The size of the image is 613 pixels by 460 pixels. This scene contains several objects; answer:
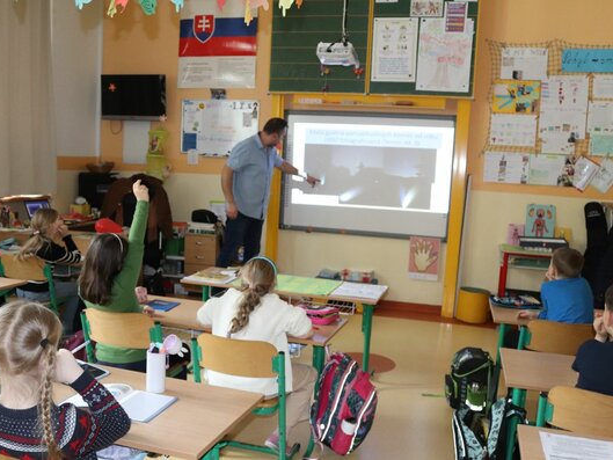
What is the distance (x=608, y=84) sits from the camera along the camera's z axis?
5751 mm

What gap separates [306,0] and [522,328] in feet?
13.5

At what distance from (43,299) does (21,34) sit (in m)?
2.81

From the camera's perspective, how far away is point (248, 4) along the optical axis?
299 cm

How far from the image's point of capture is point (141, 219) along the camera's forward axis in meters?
3.26

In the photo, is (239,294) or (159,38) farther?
(159,38)

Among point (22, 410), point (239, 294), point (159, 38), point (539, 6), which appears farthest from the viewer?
point (159, 38)

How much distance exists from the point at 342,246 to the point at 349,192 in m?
0.55

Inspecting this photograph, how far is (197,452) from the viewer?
5.71ft

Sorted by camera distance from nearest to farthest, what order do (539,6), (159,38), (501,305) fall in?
(501,305)
(539,6)
(159,38)

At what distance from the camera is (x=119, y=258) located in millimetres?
2996

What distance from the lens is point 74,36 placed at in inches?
264

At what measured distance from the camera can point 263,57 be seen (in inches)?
258

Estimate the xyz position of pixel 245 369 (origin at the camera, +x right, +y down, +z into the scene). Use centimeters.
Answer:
(-25, 57, 263)

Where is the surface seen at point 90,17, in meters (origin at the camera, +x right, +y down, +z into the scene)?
(-2.35, -2.31, 6.96)

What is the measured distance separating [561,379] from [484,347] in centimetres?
274

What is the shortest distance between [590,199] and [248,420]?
3.98 meters

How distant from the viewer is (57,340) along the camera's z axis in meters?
1.72

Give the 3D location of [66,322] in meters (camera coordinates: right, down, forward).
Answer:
(-1.65, 0.64, 4.38)

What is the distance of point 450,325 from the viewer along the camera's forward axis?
5.95 meters

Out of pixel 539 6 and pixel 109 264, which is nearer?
pixel 109 264

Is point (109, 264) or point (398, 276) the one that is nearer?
point (109, 264)

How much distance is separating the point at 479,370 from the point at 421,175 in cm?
293
